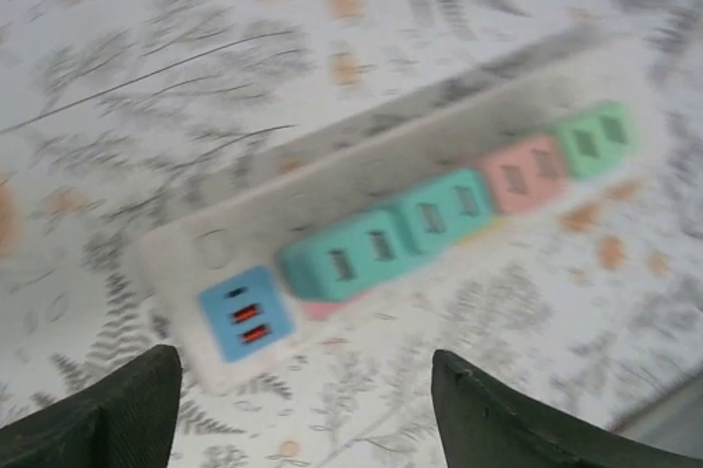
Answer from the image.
**Question:** How far apart are the fingertips and the strip @ (x=278, y=207) (centimetres)?
**Answer:** 10.9 cm

